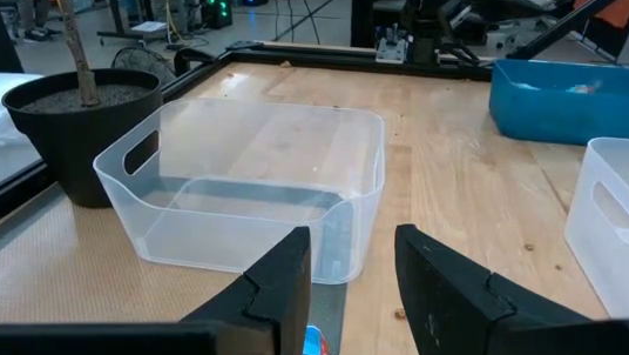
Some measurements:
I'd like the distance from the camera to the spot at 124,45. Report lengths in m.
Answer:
~3.41 metres
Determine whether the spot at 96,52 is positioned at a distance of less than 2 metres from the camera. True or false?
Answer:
False
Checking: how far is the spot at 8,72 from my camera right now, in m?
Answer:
~2.00 metres
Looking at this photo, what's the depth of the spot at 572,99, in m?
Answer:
~0.42 metres
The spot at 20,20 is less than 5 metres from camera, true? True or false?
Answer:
True
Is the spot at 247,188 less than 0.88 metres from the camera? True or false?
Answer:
True
